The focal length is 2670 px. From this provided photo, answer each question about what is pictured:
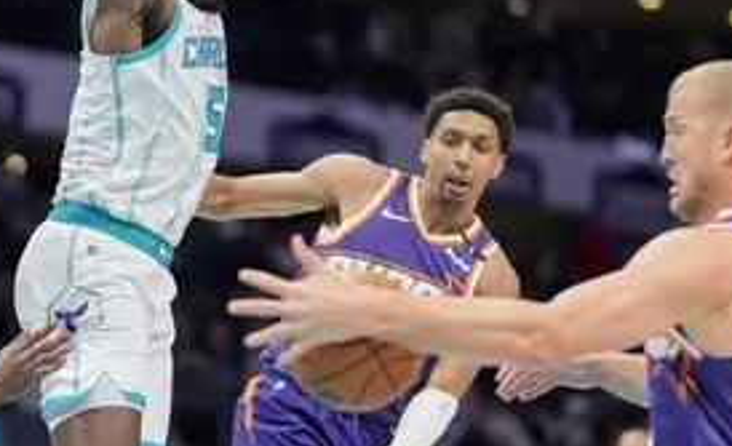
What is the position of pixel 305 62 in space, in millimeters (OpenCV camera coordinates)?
(-704, -1880, 31351)

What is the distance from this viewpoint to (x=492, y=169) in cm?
969

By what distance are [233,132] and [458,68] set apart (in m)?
4.23

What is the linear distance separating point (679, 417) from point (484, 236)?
3.18 metres

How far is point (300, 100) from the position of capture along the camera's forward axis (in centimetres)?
3103

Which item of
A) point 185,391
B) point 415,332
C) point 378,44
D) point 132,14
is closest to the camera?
point 415,332

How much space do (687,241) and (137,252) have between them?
224 cm

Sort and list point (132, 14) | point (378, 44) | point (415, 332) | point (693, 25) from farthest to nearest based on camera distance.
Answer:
point (693, 25)
point (378, 44)
point (132, 14)
point (415, 332)

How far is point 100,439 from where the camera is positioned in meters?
7.84

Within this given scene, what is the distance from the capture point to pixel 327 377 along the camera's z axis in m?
8.49

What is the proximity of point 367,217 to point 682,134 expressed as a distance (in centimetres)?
299

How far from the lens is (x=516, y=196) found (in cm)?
3305

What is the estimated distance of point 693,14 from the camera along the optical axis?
39.5 meters

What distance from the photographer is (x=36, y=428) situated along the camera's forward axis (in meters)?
23.8

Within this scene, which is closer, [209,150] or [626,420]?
[209,150]

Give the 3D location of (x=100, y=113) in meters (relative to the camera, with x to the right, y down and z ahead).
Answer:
(-0.81, -0.33, 8.14)

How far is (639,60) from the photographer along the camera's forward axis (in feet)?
116

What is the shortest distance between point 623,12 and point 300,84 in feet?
30.7

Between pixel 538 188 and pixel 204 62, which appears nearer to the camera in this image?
pixel 204 62

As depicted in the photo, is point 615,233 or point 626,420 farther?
point 615,233

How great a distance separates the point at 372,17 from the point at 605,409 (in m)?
7.44

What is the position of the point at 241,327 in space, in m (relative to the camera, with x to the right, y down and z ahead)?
(-1.24, 1.04, 26.69)

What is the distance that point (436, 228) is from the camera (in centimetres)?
964
